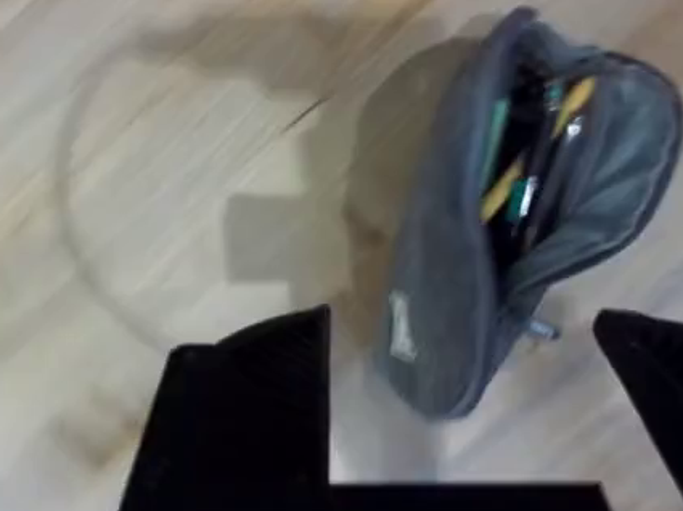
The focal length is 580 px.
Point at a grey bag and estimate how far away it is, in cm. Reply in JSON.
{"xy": [463, 301], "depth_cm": 29.1}
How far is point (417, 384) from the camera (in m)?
0.334
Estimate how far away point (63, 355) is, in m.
0.358
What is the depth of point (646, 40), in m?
0.354
